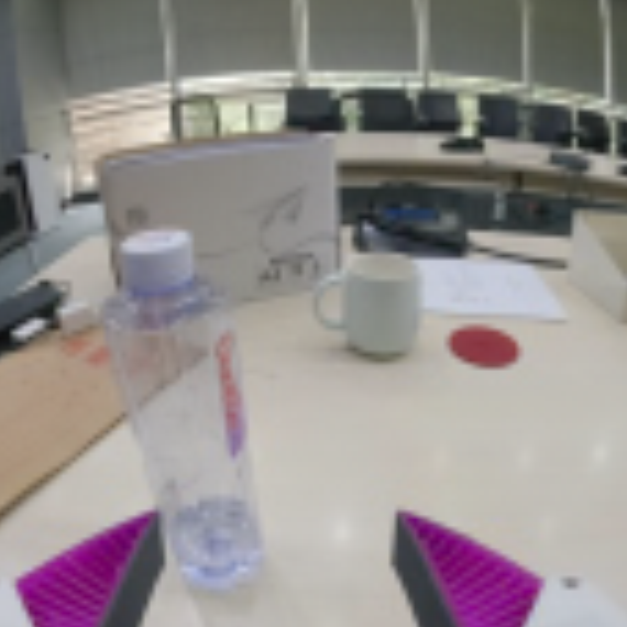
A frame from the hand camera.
Prompt: Need depth of the surface at 19,35 from the camera.
Response: 3.32 m

Prompt: the depth at the surface at 607,178?
Response: 1.78 m

Prompt: Which has the larger depth value, the surface at 283,404 or the surface at 305,41?
Response: the surface at 305,41

Prompt: does the camera sit more than 3 m from the surface at 470,101
Response: yep

